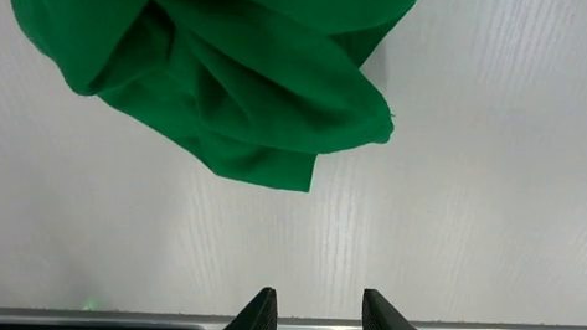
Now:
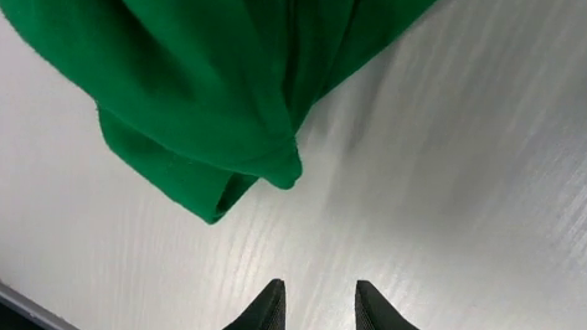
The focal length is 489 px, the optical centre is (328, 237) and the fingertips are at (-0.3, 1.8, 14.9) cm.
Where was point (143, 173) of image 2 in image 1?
[246, 179]
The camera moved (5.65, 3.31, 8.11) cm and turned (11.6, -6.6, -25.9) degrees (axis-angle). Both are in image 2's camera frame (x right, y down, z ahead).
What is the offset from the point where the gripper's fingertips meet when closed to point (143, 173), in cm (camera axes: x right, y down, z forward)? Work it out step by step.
Match in image 1: (246, 179)
Lens distortion: small
With the camera's turn undone = (246, 179) rotated by (-11.6, 6.6, 25.9) degrees = (313, 258)
Parallax in x = 313 − 143 = 170 px
Pixels from centre = 313 − 328 = -15 px
Depth = (focal length × move right − pixels from centre × move ahead) / parallax = (489 × 5.65 − (-15) × 8.11) / 170 = (2762.85 − (-121.65)) / 170 = 2884.5 / 170 = 17.0 cm
Right of the camera = (x − centre x) × depth / focal length = (143 − 328) × 17.0 / 489 = -6.4 cm
Down from the camera = (y − centre y) × depth / focal length = (173 − 237) × 17.0 / 489 = -2.2 cm
From the fingertips = (right, down, depth) − fingertips = (-6.4, -2.2, 17.0) − (-0.3, 1.8, 14.9) = (-6.1, -4.0, 2.1) cm
Would closing now pinch that exact spot? no
